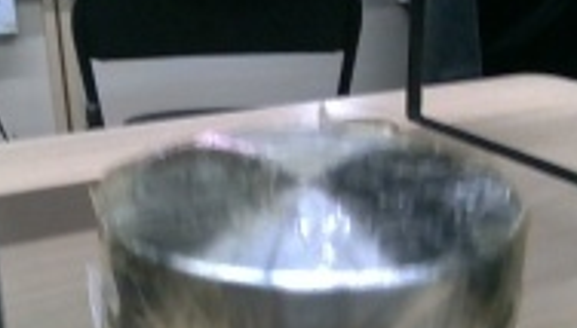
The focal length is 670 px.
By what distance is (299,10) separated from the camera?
0.996 m

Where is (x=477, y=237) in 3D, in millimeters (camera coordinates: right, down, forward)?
(20, 8, 73)

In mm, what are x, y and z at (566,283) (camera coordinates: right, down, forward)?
(110, 48, 275)

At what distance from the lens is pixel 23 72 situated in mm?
1471

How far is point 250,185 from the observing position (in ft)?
0.271

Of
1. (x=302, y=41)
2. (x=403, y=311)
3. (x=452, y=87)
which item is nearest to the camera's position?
(x=403, y=311)

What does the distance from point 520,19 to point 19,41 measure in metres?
1.154

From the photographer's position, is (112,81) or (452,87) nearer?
(452,87)

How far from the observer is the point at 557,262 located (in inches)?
11.52

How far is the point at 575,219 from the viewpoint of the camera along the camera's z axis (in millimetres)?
338

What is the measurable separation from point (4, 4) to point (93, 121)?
464 mm

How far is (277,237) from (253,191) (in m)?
0.012

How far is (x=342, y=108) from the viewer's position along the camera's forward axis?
1.822ft

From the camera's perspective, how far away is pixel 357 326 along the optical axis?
2.52 inches

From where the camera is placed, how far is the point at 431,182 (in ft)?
0.283

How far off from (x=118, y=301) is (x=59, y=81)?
1.540 meters

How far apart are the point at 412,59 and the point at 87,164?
0.249 metres

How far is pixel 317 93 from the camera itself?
1.754 m

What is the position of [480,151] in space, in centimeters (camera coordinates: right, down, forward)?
(12.1, -0.8, 44.0)

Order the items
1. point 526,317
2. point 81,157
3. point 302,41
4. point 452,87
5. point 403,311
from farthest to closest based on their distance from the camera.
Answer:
point 302,41, point 452,87, point 81,157, point 526,317, point 403,311

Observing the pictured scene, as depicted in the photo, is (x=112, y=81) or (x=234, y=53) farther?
(x=112, y=81)

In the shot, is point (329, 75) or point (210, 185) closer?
point (210, 185)

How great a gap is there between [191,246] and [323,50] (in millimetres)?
996
